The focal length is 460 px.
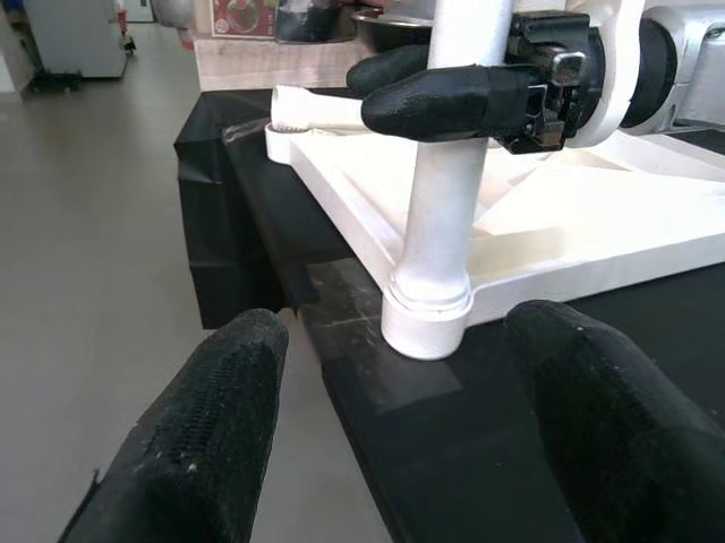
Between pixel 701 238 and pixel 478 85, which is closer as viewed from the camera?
pixel 478 85

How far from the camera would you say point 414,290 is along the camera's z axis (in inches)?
9.97

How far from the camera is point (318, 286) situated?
326mm

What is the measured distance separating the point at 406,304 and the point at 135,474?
0.207 m

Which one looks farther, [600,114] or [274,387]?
[600,114]

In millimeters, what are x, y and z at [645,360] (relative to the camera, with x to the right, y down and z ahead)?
(44, 14, 71)

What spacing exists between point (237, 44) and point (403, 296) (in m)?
1.181

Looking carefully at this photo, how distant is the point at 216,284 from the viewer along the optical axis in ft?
2.967

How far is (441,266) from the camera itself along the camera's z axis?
9.68 inches

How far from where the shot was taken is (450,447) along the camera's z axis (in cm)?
22.9

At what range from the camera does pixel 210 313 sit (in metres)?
0.942

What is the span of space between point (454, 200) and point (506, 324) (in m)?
0.130

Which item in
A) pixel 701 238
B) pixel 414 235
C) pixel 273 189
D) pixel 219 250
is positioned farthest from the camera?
pixel 219 250

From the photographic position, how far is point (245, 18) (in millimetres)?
1203

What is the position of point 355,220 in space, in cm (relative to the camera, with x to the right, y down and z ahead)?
(-0.8, -3.7, 34.1)

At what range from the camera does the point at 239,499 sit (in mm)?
67

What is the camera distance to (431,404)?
250 millimetres

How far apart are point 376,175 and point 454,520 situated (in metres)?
0.316

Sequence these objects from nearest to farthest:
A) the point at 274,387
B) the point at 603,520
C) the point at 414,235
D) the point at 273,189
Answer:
the point at 603,520 → the point at 274,387 → the point at 414,235 → the point at 273,189

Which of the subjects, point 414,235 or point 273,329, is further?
point 414,235

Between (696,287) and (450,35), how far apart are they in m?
0.288

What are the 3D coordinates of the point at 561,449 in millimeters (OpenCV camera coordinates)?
(33, 31, 77)

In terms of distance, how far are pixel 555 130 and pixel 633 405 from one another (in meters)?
0.154
